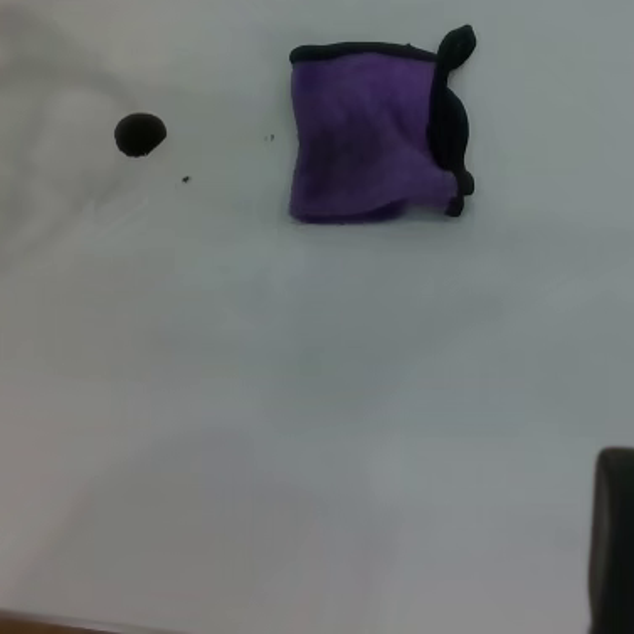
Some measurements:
### If you stood in front of the camera looking at it, would the stain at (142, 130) be on your left?
No

### In a horizontally flipped copy of this photo, is the purple rag to the right or left of the stain?
Left

